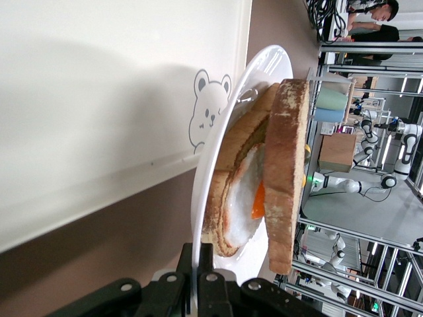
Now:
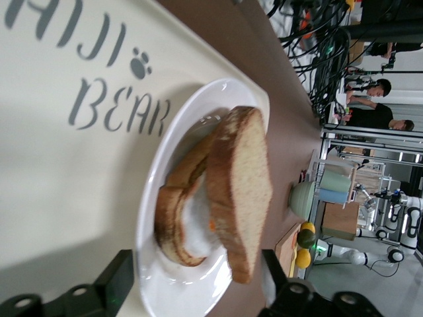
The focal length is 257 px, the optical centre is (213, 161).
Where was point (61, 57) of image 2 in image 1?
out of view
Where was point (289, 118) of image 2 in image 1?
[280, 11]
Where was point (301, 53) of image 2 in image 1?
out of view
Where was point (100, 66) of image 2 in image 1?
out of view
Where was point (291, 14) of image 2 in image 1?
out of view
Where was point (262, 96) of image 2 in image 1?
out of view
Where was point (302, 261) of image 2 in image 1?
hidden
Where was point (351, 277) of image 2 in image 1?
[346, 204]
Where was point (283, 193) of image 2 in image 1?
hidden
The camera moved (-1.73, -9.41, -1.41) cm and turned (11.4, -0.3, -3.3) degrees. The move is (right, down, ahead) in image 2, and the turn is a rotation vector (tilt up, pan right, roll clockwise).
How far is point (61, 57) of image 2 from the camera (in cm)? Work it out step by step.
Match in image 1: out of view, so can't triangulate
Depth by eye ≈ 12.6 cm
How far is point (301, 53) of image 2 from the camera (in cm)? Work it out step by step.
Match in image 1: out of view, so can't triangulate
Depth by eye ≈ 59.8 cm
